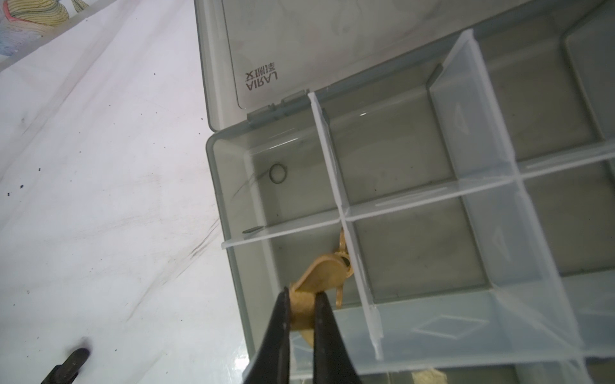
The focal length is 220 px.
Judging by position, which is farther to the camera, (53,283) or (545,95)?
(53,283)

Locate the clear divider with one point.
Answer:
(361, 276)

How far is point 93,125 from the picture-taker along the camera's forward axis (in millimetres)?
241

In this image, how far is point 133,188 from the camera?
0.22m

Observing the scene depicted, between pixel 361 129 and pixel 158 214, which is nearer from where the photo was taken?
pixel 361 129

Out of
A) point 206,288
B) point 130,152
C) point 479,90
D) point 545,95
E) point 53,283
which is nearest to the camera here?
point 479,90

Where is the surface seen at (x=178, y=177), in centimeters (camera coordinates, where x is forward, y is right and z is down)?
(20.5, -11.5, -0.4)

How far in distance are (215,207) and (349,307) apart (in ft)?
0.44

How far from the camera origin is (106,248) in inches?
9.04

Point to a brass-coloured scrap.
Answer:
[429, 373]

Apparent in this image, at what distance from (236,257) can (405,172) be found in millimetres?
125

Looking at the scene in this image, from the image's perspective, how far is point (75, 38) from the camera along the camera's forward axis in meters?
0.25

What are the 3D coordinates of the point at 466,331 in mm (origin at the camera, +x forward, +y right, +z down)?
(103, 80, 67)

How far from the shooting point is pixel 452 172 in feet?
0.46

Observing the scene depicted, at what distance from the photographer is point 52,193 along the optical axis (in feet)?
0.84

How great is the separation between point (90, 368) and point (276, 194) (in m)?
0.28

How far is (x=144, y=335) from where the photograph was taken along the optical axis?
0.21 meters

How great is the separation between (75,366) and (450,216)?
1.227 ft

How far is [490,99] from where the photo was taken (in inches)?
3.49

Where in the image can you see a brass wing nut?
[327,270]
